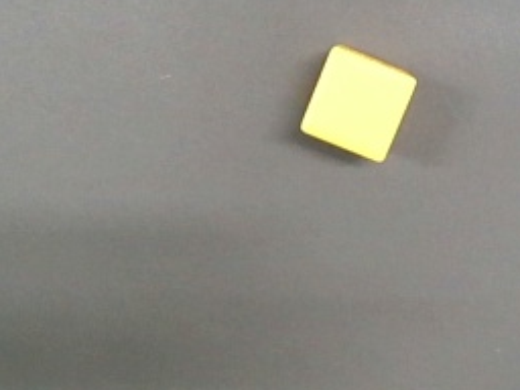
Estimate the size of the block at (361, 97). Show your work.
Actual span ≈ 5.4 cm
Endpoints: (340, 151), (377, 59)
Apparent span = √((377 − 340)² + (151 − 59)²) = 99 px
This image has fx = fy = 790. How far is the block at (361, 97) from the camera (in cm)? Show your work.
Depth = focal length × actual span / apparent span = 790 × 5.4 / 99 = 43.1 cm
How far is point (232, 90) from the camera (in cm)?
48.3
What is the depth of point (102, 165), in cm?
49.5
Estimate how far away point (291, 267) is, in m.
0.504
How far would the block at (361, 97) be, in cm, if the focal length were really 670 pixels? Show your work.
Depth = focal length × actual span / apparent span = 670 × 5.4 / 99 = 36.5 cm
